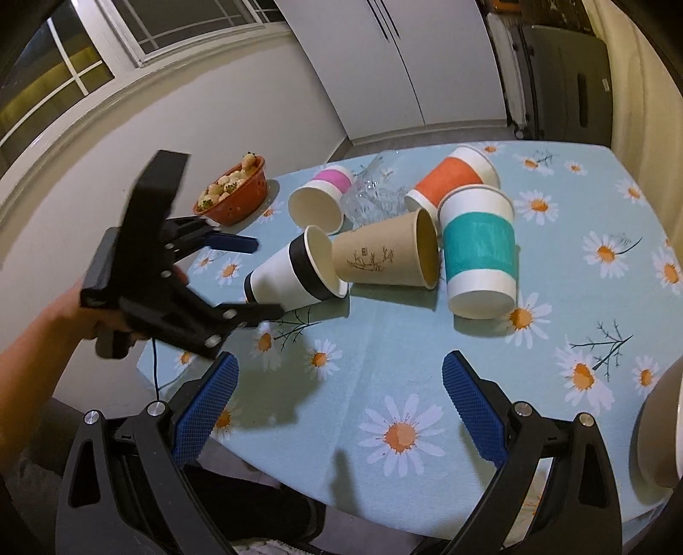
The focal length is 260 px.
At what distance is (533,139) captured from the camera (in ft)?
2.667

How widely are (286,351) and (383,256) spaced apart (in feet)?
0.444

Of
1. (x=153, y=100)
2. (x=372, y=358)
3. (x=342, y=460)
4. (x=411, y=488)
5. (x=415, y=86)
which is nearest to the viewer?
(x=411, y=488)

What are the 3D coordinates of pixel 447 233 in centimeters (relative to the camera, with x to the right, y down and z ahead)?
(8.7, -4.0, 19.3)

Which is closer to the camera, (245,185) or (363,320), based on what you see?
(363,320)

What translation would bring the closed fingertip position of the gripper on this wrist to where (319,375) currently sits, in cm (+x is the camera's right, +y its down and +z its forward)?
(-1.7, 4.6, 9.5)

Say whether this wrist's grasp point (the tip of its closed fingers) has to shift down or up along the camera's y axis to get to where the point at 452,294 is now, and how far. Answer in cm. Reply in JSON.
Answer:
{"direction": "up", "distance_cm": 2.9}

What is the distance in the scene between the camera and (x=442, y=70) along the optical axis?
37.37 inches

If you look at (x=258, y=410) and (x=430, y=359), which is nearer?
(x=430, y=359)

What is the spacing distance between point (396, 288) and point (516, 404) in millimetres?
186

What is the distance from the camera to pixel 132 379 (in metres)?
0.547

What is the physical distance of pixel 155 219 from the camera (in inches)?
4.83

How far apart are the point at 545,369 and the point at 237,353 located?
0.306 meters

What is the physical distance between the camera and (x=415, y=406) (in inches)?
6.86

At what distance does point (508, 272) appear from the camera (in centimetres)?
15.4

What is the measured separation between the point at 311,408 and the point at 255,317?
0.305 feet

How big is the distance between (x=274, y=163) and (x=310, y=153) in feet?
0.966

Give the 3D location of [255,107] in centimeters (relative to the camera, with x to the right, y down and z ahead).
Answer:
(-35.3, -75.5, 89.7)

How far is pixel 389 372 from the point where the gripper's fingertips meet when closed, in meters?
0.089

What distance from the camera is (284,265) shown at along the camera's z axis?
9.36 inches

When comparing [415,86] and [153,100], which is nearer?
[153,100]

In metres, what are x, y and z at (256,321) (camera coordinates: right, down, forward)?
(-0.062, 0.029, 0.192)

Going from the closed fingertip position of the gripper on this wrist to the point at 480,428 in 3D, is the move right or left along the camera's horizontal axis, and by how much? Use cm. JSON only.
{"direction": "right", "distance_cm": 4.8}

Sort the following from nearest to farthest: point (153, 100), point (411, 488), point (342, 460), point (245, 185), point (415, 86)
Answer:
point (411, 488) < point (342, 460) < point (245, 185) < point (153, 100) < point (415, 86)

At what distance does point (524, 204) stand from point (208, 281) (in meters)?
0.478

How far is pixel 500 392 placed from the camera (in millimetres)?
75

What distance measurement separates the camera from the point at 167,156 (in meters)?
0.134
